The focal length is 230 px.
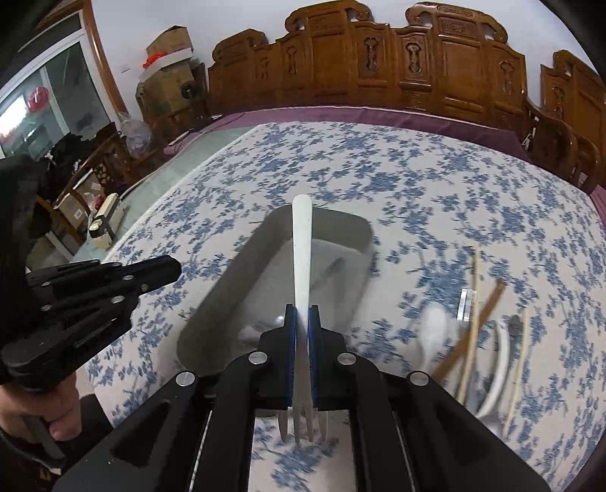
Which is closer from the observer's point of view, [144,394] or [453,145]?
[144,394]

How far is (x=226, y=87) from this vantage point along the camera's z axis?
1.362 metres

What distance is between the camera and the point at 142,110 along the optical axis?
4.416 feet

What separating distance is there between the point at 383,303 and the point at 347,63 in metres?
1.270

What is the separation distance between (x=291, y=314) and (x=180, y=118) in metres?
1.863

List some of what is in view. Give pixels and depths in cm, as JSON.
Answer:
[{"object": "white-handled fork", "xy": [302, 257], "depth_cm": 13.2}, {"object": "grey metal tray", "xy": [235, 280], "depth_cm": 24.0}, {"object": "white spoon", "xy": [432, 329], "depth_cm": 18.9}]

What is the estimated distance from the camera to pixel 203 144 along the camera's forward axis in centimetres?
71.7

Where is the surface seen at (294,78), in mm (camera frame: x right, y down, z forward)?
(-40, -1053, 1101)

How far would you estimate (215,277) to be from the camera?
293mm

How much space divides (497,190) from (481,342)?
29.0cm

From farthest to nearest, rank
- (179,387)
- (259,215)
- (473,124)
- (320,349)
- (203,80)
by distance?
(203,80) → (473,124) → (259,215) → (320,349) → (179,387)

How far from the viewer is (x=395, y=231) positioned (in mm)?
281

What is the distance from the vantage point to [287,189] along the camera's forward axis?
39.0 centimetres

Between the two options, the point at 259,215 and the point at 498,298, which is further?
the point at 259,215

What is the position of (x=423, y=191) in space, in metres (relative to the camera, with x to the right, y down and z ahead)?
(0.191, -0.100, 0.321)

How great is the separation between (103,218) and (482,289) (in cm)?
73.7

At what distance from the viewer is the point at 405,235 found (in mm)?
274

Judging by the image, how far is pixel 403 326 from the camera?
0.203 m
